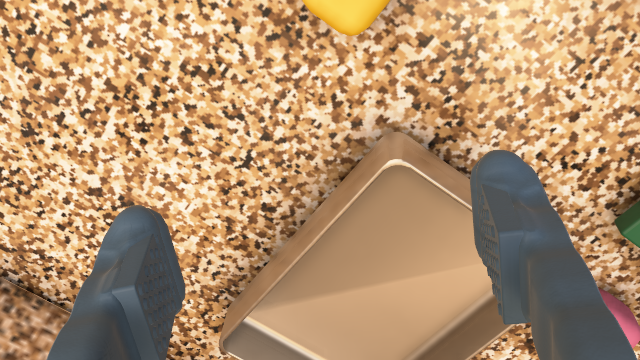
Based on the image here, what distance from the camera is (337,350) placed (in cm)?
42.6

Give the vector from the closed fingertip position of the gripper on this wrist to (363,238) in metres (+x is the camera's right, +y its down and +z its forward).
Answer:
(0.026, 0.021, 0.196)

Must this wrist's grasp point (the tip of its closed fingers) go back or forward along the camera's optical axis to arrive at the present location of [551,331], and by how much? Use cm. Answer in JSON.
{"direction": "back", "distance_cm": 6.2}

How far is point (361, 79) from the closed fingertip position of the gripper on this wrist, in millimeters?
163

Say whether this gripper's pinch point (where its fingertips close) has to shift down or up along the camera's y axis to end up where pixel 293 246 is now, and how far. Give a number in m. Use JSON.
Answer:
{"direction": "down", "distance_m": 0.024}

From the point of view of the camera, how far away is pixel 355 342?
1.380 feet

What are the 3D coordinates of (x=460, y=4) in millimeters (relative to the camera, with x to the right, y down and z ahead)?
(68, -86, 298)

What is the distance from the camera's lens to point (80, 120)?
34.9 cm

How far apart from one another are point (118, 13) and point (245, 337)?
8.58 inches

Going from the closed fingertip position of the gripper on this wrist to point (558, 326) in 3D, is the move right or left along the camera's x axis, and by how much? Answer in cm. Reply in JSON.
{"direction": "right", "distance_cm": 4.1}

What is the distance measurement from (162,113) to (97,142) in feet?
0.151

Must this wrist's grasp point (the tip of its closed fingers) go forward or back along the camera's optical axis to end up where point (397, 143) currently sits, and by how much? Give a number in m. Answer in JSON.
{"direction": "forward", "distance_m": 0.143}

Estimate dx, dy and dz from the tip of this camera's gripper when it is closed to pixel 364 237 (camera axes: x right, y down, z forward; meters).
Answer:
(0.026, 0.020, 0.196)

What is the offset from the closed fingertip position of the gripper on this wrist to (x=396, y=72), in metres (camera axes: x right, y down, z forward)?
(0.039, -0.071, 0.143)

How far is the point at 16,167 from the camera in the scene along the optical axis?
0.369 meters

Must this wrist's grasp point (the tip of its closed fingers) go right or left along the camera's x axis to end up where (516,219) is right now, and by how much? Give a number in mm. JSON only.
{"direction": "right", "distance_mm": 44}

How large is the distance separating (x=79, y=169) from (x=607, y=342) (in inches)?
12.98

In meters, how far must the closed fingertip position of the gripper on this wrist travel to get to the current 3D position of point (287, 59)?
0.164

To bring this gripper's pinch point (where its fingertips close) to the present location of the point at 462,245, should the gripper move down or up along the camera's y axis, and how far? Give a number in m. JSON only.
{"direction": "down", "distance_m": 0.025}

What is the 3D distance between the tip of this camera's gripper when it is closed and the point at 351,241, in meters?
0.200
